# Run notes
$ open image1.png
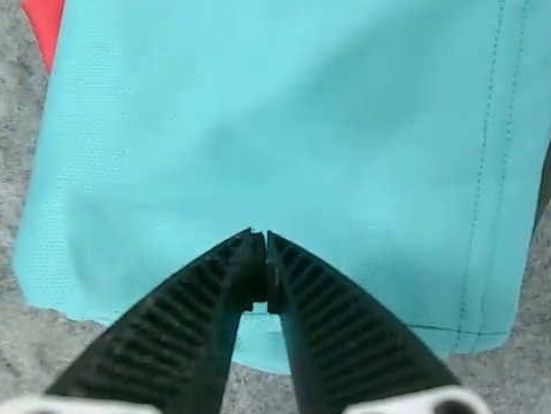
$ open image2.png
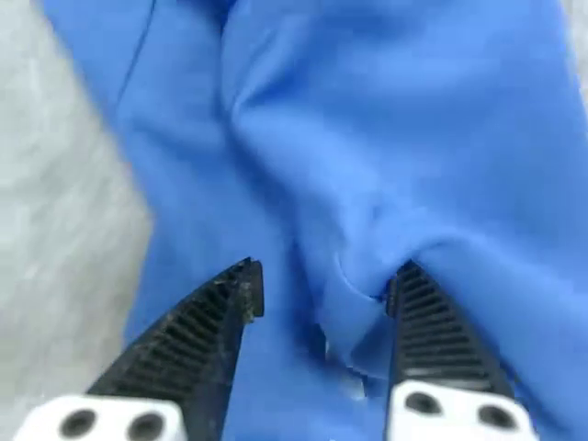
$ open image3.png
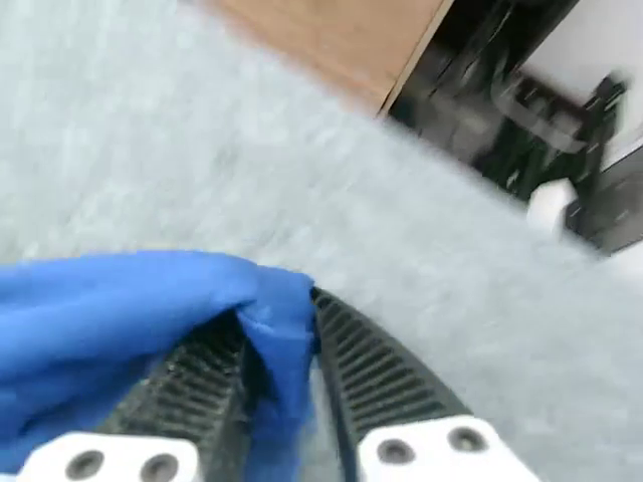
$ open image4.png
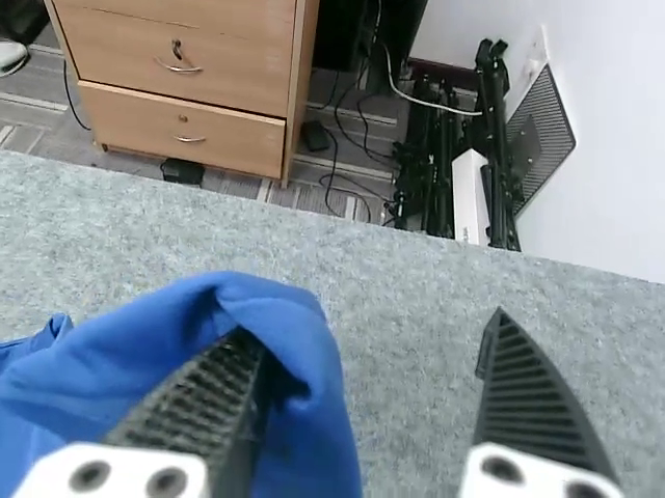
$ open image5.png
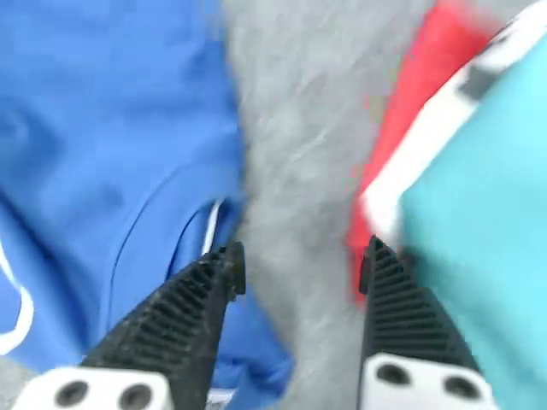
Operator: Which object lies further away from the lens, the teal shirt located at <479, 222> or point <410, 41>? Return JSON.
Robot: {"answer": "point <410, 41>"}
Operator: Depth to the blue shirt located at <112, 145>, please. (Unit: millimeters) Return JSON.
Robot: {"answer_mm": 175}
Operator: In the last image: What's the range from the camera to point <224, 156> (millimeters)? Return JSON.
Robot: {"answer_mm": 182}
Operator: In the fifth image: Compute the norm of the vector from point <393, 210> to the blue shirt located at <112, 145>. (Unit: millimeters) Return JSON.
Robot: {"answer_mm": 128}
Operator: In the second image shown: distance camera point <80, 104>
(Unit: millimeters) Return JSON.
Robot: {"answer_mm": 138}
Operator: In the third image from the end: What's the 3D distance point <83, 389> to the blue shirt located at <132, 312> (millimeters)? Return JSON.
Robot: {"answer_mm": 25}
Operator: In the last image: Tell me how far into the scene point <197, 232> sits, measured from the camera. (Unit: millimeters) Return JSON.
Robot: {"answer_mm": 172}
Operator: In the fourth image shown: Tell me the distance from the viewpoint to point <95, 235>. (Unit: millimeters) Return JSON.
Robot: {"answer_mm": 312}
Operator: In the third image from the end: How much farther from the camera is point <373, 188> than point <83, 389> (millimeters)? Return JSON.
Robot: {"answer_mm": 139}
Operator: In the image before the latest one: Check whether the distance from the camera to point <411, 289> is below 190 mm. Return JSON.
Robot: {"answer": false}
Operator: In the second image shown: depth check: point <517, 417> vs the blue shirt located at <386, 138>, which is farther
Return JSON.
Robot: {"answer": "blue shirt located at <386, 138>"}
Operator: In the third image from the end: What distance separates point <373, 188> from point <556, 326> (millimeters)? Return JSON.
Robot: {"answer_mm": 122}
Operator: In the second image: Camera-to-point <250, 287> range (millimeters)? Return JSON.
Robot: {"answer_mm": 122}
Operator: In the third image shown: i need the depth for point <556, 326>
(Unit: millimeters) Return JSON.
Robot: {"answer_mm": 244}
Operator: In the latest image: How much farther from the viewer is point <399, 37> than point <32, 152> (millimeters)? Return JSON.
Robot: {"answer_mm": 26}
